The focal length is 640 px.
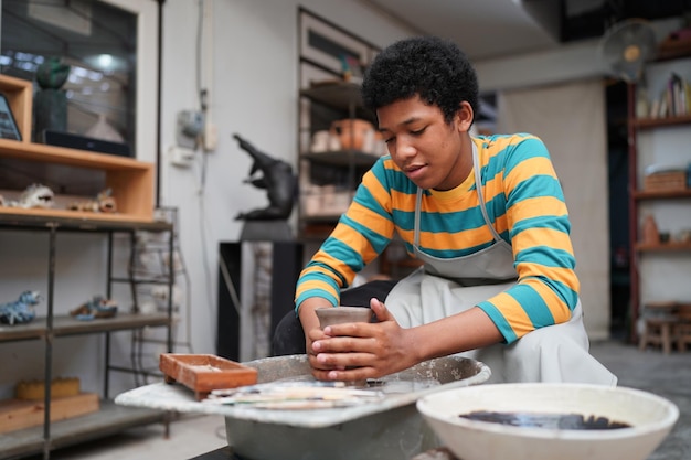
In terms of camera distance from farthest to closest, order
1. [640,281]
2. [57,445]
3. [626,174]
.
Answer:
[626,174] → [640,281] → [57,445]

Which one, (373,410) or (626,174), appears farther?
(626,174)

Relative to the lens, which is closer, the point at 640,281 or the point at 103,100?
the point at 103,100

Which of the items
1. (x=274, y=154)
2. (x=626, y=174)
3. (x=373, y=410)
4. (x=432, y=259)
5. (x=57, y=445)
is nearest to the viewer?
(x=373, y=410)

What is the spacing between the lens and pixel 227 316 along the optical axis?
3.49m

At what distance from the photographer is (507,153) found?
138 centimetres

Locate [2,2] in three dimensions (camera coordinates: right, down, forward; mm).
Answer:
(-1371, -910, 2562)

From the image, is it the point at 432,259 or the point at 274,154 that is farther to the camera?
the point at 274,154

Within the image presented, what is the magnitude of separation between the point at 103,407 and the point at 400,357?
81.3 inches

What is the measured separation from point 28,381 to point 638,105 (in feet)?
16.9

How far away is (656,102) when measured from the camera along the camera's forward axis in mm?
5477

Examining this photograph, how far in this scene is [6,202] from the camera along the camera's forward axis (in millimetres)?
2402

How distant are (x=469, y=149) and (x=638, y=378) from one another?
2.91 m

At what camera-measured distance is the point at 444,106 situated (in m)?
1.32

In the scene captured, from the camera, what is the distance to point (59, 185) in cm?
273

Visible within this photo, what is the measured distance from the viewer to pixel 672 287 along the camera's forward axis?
5559 mm

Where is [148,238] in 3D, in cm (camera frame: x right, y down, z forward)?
(-96, 4, 312)

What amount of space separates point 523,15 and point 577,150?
1.43 meters

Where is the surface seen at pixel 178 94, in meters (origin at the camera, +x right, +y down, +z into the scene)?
(-0.88, -0.71, 3.37)

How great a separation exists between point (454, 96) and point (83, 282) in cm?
214

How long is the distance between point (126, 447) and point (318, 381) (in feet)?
5.97

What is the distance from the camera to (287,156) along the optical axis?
421 cm

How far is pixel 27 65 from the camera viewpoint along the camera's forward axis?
2639 mm
